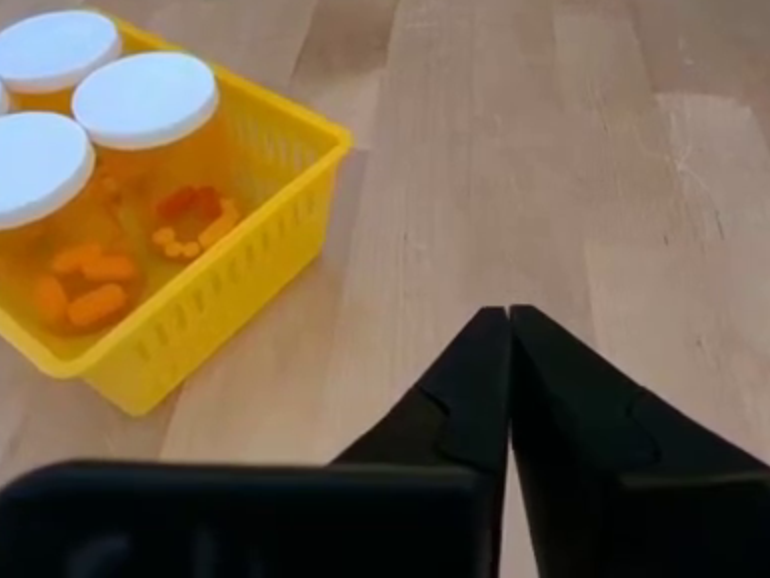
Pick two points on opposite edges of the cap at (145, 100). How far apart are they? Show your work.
Physical size: about 4.5 cm
Edge pixels: (73, 113), (217, 88)
Size in the image = sqrt((217 - 73)^2 + (113 - 88)^2) = 146 px
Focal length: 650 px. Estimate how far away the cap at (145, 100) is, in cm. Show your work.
Depth = focal length * physical size / size in the image = 650 * 4.5 / 146 = 20.0 cm
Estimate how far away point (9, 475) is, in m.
0.194
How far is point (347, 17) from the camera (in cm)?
37.8
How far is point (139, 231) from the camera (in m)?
0.248
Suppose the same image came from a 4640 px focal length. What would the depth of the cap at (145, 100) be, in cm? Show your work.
Depth = focal length * physical size / size in the image = 4640 * 4.5 / 146 = 143.0 cm
